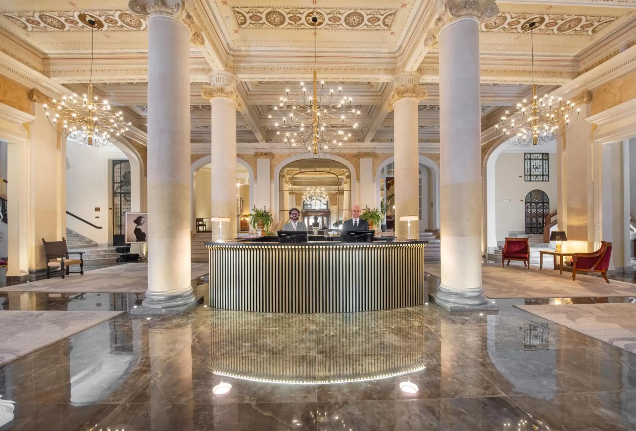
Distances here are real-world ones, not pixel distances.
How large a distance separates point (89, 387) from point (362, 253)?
144 inches

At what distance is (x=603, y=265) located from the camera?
700 cm

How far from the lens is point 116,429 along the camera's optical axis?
2039mm

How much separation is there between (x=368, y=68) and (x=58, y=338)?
8.30m

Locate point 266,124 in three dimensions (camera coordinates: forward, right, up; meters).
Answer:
(13.80, -2.37, 4.19)

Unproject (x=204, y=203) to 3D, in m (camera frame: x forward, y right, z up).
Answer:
(20.97, -7.89, 0.81)

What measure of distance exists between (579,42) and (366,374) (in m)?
10.00

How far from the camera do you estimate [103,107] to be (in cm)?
767

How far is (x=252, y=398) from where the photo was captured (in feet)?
7.84

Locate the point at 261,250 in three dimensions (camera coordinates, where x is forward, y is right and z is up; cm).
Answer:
(493, -93, -58)

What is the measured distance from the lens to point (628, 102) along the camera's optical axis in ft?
23.6

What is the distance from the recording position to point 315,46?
7583 mm

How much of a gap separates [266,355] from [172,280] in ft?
8.15

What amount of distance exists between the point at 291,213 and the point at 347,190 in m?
10.5

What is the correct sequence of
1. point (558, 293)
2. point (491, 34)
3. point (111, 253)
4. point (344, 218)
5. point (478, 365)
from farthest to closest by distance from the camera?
point (344, 218)
point (111, 253)
point (491, 34)
point (558, 293)
point (478, 365)

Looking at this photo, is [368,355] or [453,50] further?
[453,50]

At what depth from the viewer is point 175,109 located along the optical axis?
4.93 m

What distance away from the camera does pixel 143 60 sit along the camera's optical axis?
7897 millimetres

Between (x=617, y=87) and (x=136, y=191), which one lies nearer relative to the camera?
(x=617, y=87)

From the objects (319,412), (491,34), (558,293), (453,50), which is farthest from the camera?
(491,34)

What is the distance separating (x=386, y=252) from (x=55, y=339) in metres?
4.62

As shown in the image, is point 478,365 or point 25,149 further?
point 25,149

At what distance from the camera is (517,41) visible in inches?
299
